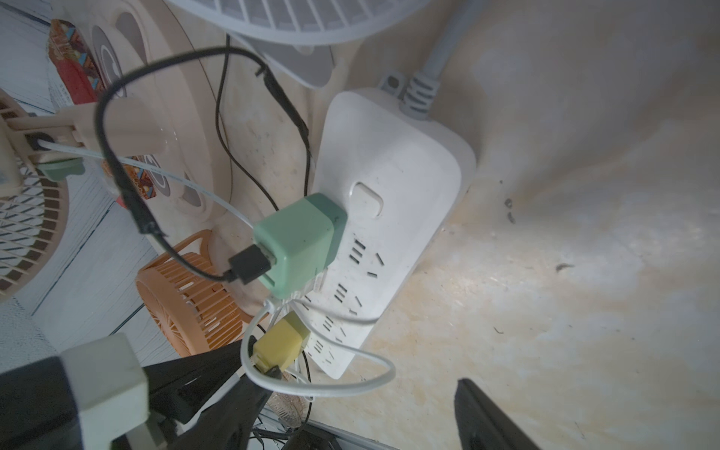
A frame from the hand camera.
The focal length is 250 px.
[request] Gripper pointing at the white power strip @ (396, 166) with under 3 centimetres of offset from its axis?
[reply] nope
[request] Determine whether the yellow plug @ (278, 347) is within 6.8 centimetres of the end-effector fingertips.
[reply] nope
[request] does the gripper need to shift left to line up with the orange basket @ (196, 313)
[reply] yep
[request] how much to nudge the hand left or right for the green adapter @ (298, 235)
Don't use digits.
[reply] left three centimetres
